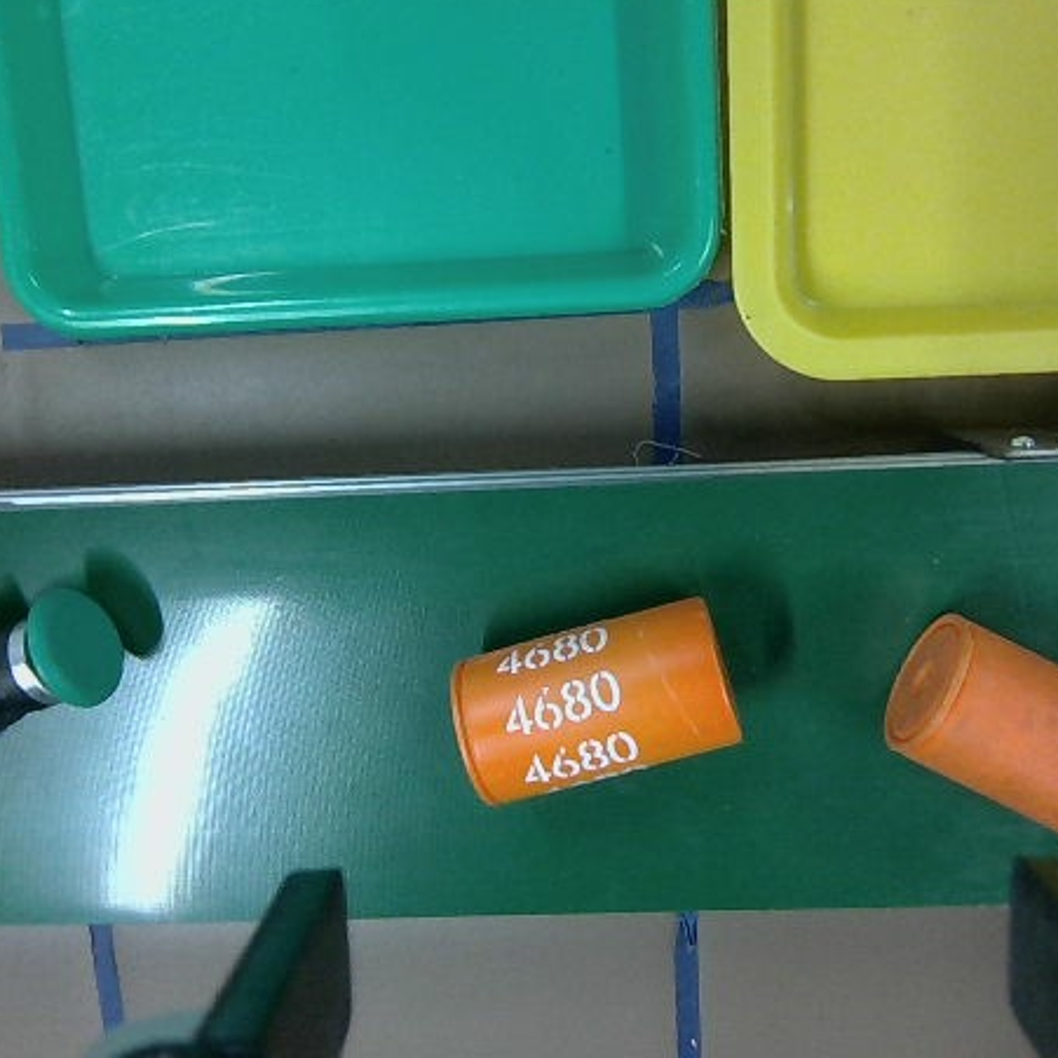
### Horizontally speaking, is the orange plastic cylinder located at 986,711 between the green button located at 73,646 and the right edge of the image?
yes

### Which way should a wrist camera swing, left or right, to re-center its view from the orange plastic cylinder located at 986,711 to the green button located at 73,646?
left

